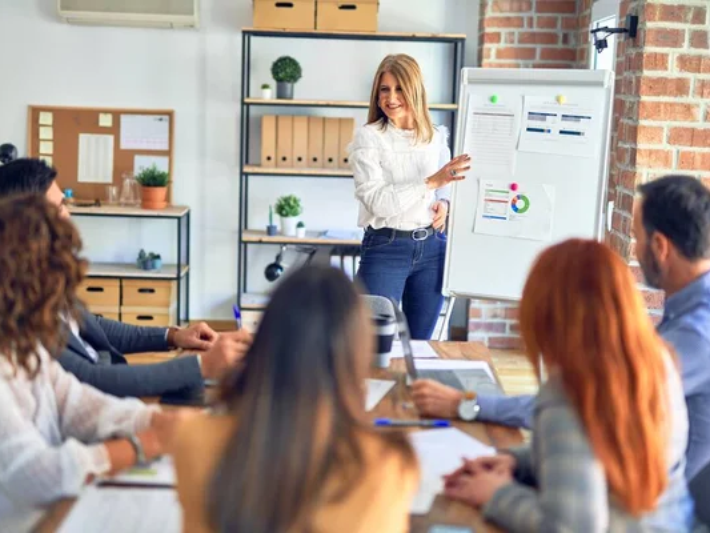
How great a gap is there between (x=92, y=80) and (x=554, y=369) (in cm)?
482

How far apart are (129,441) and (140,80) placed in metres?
4.39

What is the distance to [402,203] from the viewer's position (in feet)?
12.2

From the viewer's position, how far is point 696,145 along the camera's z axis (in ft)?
12.8

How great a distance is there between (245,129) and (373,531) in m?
4.71

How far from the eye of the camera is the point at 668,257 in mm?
2109

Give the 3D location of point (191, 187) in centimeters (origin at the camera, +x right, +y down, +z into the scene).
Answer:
(-94, -46, 601)

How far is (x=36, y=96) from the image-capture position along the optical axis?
5.90 m

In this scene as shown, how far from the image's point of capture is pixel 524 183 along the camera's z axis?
389cm

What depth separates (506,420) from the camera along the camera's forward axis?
2.14 meters

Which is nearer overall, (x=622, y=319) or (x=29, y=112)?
(x=622, y=319)

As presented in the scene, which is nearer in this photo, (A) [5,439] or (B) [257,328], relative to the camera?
(B) [257,328]

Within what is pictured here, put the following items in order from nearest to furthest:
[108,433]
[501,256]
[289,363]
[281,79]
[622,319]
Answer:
[289,363] → [622,319] → [108,433] → [501,256] → [281,79]

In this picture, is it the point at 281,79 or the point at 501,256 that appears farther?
the point at 281,79

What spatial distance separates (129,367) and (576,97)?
7.22 feet

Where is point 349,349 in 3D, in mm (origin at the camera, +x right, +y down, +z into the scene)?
(-7, 107, 1340)

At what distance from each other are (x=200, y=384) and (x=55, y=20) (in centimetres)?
413

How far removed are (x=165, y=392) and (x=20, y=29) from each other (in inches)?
165

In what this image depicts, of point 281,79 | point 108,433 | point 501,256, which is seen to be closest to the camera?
point 108,433

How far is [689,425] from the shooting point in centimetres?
210

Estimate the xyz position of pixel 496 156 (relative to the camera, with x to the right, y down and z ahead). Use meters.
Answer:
(0.53, -0.41, 3.91)

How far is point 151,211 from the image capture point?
5.67 metres

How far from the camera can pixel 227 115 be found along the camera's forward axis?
5945 millimetres
